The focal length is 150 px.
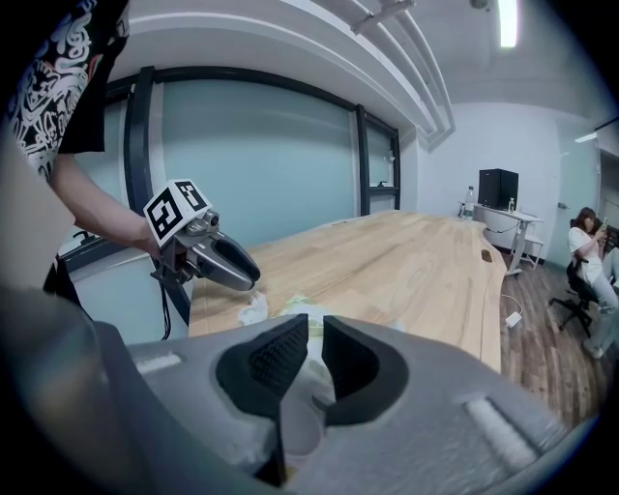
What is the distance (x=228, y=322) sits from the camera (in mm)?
213

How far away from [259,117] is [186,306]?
1.287 meters

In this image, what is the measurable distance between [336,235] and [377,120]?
66.52 inches

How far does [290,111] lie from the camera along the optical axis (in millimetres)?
851

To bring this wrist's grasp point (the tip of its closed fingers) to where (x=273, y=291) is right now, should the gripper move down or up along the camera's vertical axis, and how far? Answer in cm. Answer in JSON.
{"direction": "down", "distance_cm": 4.5}

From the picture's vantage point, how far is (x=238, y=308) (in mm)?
245

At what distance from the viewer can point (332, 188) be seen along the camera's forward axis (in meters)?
1.258

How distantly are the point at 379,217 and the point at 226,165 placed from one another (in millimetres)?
1015

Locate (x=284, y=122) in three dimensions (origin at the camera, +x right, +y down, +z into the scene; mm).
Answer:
(-202, -871, 854)

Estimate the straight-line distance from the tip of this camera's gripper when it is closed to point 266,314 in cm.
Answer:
15.6

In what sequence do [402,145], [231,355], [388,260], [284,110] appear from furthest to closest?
[402,145] → [284,110] → [388,260] → [231,355]

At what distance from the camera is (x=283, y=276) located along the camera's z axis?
13.43 inches

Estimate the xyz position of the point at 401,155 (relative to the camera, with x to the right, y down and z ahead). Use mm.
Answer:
(1259, -1275, 1708)

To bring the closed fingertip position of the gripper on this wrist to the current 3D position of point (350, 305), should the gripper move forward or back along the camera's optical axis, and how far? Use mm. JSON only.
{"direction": "forward", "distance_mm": 128}

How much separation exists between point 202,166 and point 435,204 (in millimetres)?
3376

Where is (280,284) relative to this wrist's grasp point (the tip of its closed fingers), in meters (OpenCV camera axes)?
(-0.064, 0.035, 0.206)

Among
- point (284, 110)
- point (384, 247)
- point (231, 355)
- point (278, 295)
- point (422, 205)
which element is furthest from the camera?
point (422, 205)

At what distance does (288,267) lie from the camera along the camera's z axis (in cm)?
38.7

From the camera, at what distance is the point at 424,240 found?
47.4 cm

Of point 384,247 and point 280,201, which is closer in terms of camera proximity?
point 384,247

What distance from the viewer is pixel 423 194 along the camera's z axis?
1.887 meters

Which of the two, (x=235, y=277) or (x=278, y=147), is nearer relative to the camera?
(x=235, y=277)

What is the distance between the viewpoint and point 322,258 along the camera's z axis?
418 mm

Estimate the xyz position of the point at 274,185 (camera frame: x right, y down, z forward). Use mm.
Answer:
(-267, -409, 946)

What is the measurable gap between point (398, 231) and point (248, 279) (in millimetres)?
629

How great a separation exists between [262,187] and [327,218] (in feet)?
2.088

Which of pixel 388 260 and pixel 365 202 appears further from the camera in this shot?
pixel 365 202
